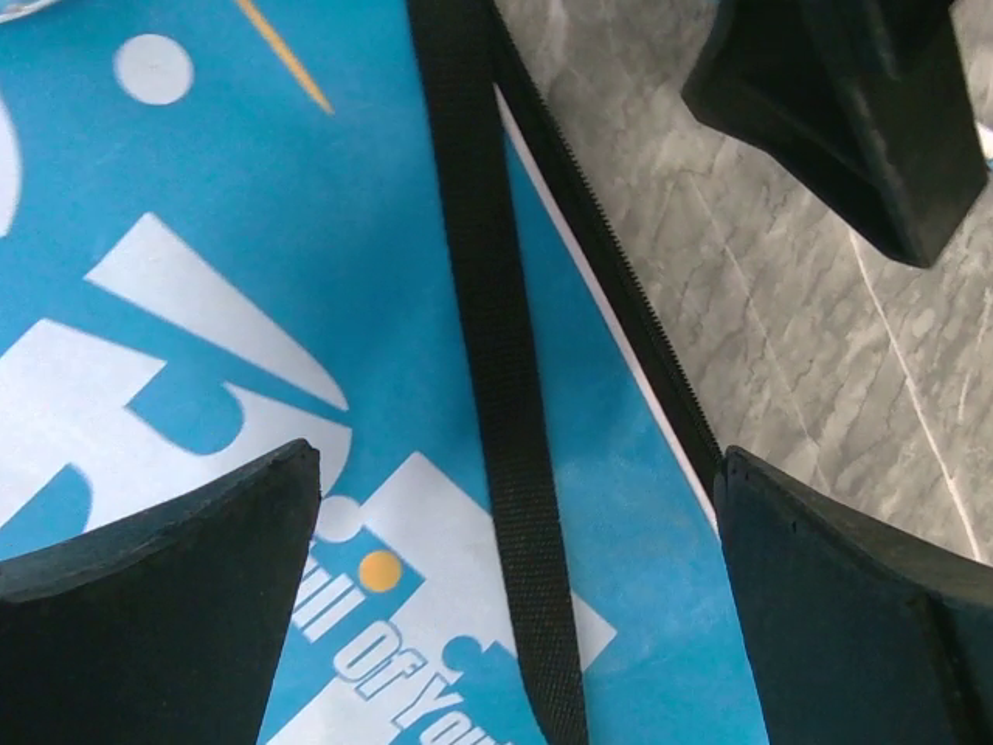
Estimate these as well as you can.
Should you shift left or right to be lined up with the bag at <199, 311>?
left

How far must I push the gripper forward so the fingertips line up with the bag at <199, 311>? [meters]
roughly 0.037 m

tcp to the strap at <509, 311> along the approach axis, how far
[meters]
roughly 0.047 m

